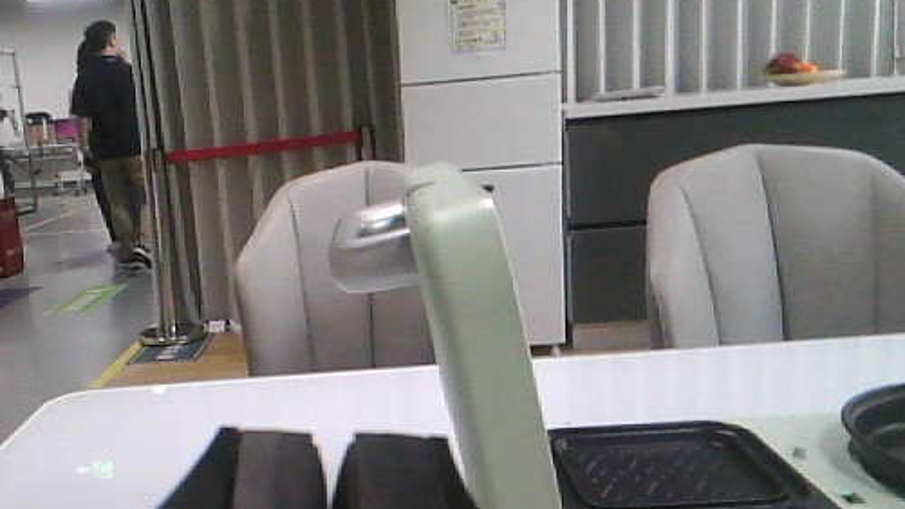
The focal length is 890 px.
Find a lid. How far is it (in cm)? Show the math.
Position in the image: (459, 244)
Edge pixels: (447, 399), (533, 380)
Apparent span = √((533 - 447)² + (399 - 380)²) = 88 px
Actual span ≈ 3.5 cm
Depth = focal length × actual span / apparent span = 890 × 3.5 / 88 = 35.4 cm
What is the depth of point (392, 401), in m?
0.845
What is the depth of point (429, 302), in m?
0.340
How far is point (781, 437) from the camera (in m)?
0.552
